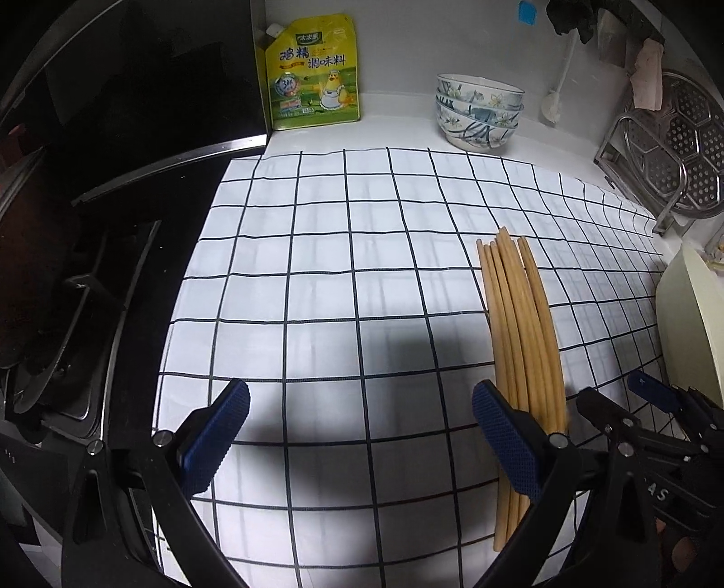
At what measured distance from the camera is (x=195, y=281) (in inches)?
7.24

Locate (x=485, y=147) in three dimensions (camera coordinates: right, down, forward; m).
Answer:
(0.160, -0.202, 0.291)

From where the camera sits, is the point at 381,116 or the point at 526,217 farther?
the point at 381,116

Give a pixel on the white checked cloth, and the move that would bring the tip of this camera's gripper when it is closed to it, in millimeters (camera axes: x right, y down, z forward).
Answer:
[343, 288], offset (-12, -45, 62)

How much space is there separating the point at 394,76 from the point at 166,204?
359 millimetres

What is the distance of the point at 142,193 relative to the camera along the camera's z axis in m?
0.266

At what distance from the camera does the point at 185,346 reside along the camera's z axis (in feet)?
0.511

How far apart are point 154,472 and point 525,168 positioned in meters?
0.405

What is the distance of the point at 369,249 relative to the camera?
212mm

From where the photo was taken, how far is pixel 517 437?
6.9 cm

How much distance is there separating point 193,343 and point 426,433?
0.157 meters

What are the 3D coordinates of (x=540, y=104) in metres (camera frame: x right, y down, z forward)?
(0.324, -0.359, 0.321)

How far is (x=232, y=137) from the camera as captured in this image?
11.62 inches

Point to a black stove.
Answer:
(67, 281)

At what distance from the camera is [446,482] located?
13.0cm

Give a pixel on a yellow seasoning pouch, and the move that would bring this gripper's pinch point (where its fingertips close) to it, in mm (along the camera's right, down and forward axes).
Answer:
[314,78], offset (-63, -341, 150)

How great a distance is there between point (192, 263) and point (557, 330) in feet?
0.986

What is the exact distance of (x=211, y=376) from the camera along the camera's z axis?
5.93 inches

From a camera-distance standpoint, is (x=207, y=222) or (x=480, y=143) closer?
(x=207, y=222)

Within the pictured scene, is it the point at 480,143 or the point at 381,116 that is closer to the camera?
the point at 480,143

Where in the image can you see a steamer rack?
[678,150]
